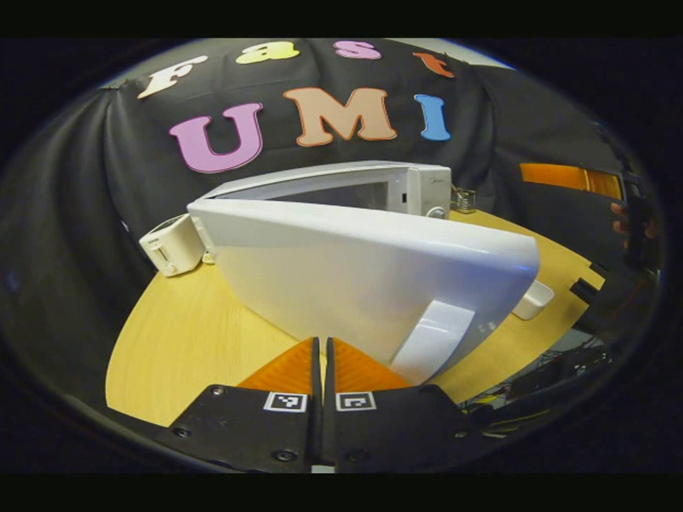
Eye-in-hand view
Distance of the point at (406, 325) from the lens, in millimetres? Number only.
138
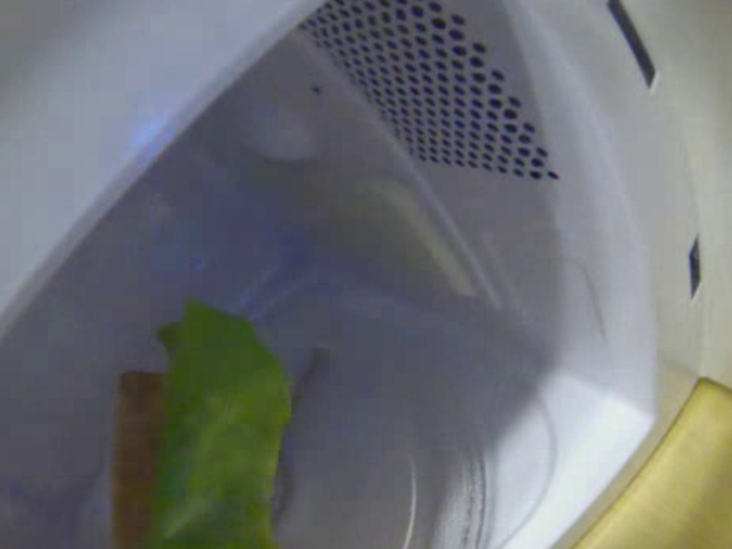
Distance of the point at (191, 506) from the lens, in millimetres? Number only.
90
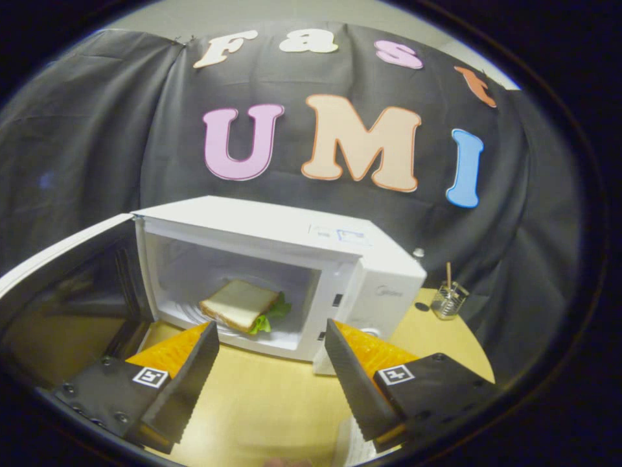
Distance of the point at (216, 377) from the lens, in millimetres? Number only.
231
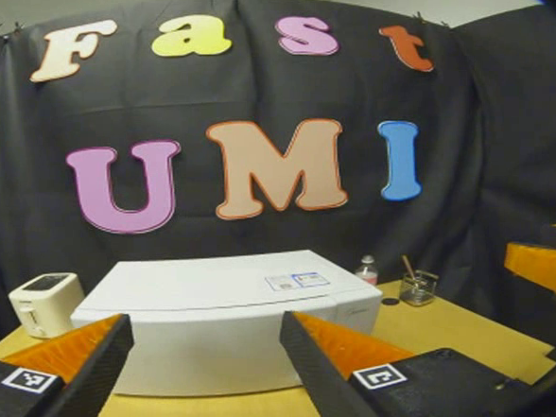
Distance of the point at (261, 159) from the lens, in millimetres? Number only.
765
